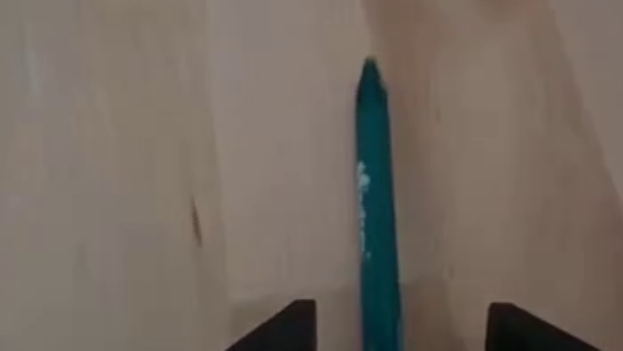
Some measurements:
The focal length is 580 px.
camera to the teal crayon seen at 378,248 distance pls
A rough figure will do.
=> around 127 mm
camera to the spot at pixel 299,237 distance pls
A rough figure will do.
=> around 134 mm
How far from the camera would you say the spot at pixel 364,212 is? A rough figure will do.
=> around 131 mm
Distance of the spot at pixel 203,154 from the lens? A rough figure will do.
=> around 144 mm
What distance is the spot at pixel 404,273 from the camera at? A rough figure will do.
=> around 130 mm
